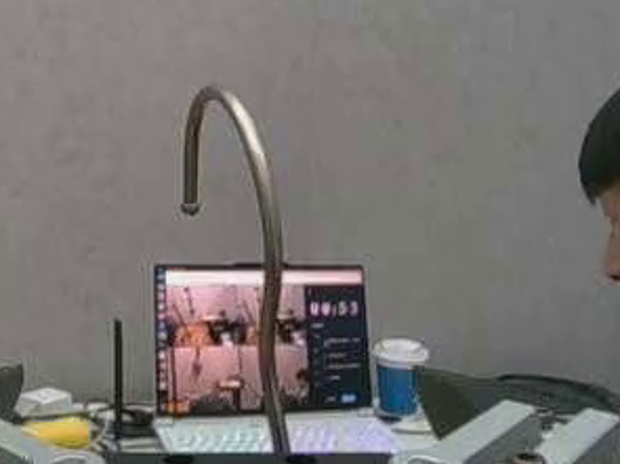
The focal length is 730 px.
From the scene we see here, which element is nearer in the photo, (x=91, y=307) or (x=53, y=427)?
(x=53, y=427)

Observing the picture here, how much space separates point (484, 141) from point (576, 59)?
9.08 inches

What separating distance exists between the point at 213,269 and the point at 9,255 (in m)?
0.326

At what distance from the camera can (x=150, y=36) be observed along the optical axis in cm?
110.1

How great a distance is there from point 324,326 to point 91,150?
44.5 centimetres

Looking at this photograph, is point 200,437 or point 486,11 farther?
point 486,11

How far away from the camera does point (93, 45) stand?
1.075 m

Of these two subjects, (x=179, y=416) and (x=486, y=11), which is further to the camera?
(x=486, y=11)

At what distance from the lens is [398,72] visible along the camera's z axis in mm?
1246

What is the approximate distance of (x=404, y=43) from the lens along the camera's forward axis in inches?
48.93

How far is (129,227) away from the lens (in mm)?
1132

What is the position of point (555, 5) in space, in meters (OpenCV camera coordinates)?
(0.425, -0.404, 1.329)

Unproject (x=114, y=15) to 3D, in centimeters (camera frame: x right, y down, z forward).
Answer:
(-30.4, -34.0, 107.9)

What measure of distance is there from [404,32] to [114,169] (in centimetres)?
53.7

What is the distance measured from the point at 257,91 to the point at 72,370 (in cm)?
53.5

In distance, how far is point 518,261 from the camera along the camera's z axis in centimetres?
135.9

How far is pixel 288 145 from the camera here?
1.199m

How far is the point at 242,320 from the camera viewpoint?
1.056 metres

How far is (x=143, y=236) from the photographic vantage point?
1141 millimetres

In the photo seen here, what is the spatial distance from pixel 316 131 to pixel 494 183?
1.105ft

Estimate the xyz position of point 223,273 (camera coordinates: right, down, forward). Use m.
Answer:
(-0.126, 0.058, 1.052)
